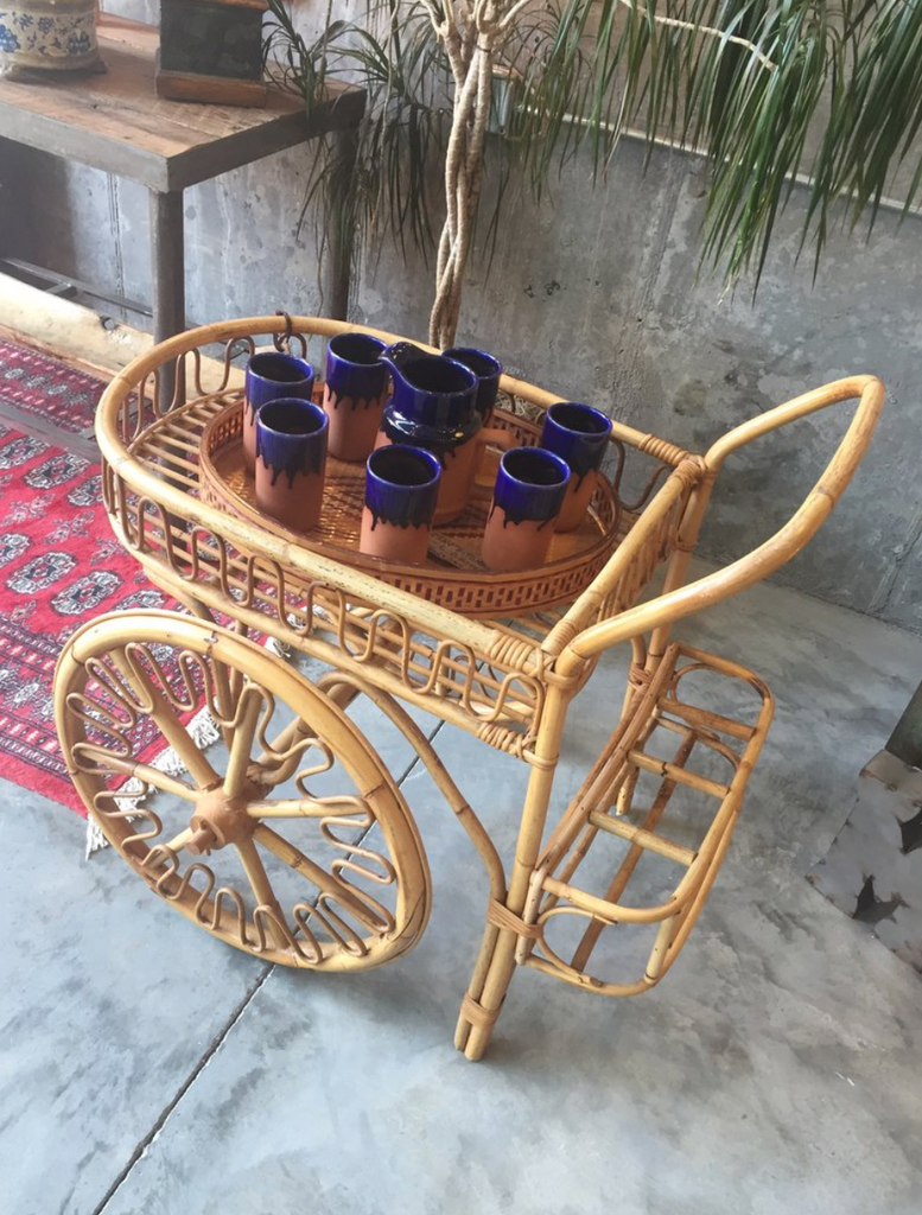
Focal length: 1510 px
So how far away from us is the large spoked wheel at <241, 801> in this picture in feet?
5 ft
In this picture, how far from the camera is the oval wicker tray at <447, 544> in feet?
5 ft
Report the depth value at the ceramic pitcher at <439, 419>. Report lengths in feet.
5 ft
